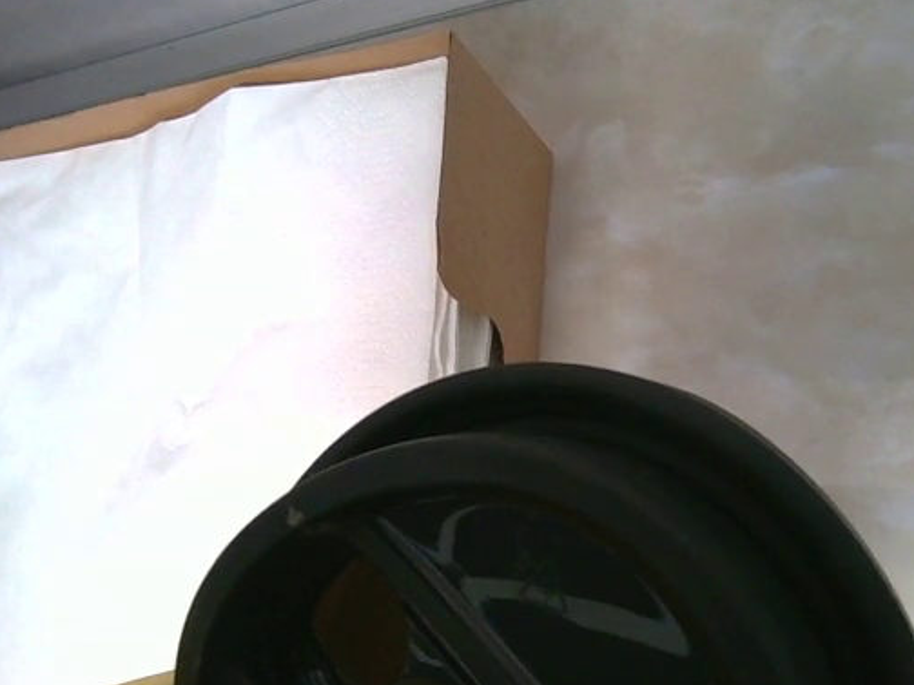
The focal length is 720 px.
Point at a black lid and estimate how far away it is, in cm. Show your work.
Position in the image: (563, 627)
Edge pixels: (189, 613), (904, 613)
Apparent span = 904 − 189 = 715 px
True span ≈ 7.9 cm
Distance from the camera = focal length × true span / apparent span = 720 × 7.9 / 715 = 8.0 cm
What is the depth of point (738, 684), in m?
0.06
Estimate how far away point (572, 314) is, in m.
0.21
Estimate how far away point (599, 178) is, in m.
0.21
